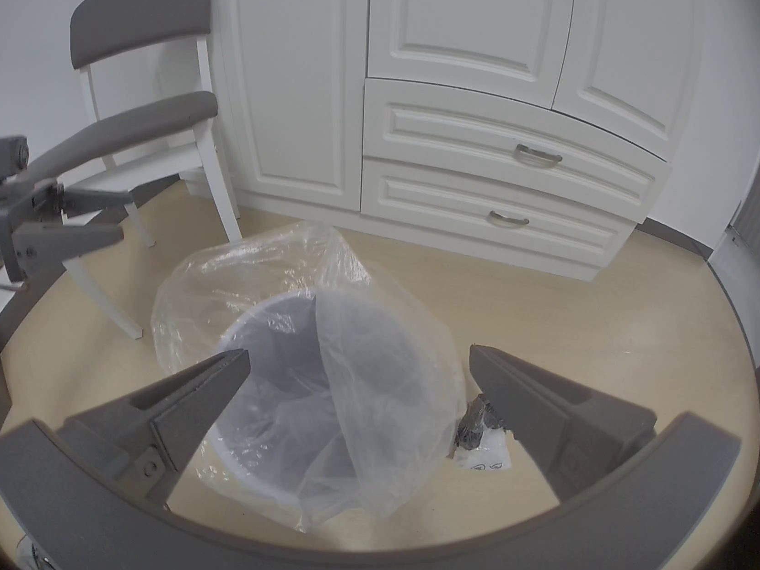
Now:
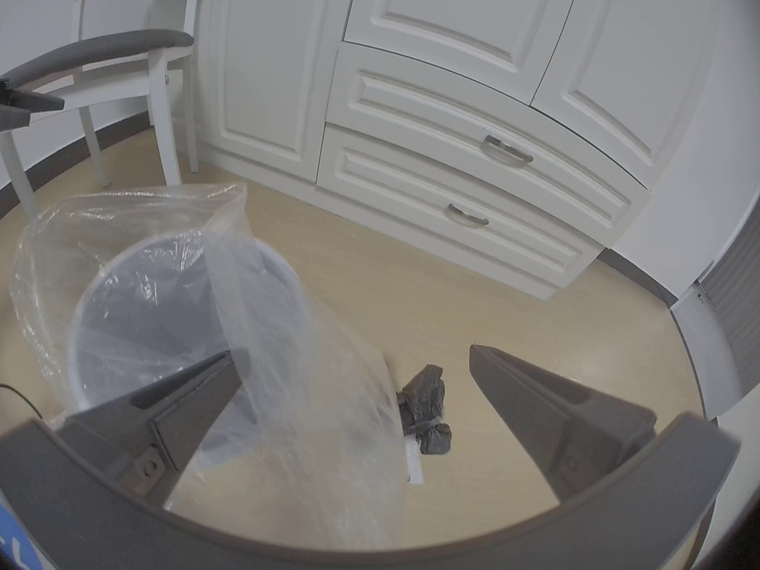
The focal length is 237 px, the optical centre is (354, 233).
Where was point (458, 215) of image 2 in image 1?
[499, 220]
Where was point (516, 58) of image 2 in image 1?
[532, 67]
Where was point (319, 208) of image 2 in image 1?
[365, 234]
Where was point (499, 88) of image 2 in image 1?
[521, 98]
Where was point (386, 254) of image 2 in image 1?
[438, 266]
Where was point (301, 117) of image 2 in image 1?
[337, 154]
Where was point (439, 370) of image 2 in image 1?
hidden
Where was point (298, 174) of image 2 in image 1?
[341, 206]
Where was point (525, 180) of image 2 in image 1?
[557, 178]
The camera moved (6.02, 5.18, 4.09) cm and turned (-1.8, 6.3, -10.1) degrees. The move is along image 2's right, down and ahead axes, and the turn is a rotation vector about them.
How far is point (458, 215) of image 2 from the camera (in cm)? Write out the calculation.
Match in image 1: (499, 220)
Lens distortion: too large to triangulate
Depth ≈ 55.6 cm
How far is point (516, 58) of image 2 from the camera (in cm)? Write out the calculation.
Match in image 1: (532, 67)
Lens distortion: too large to triangulate
Depth ≈ 32.4 cm
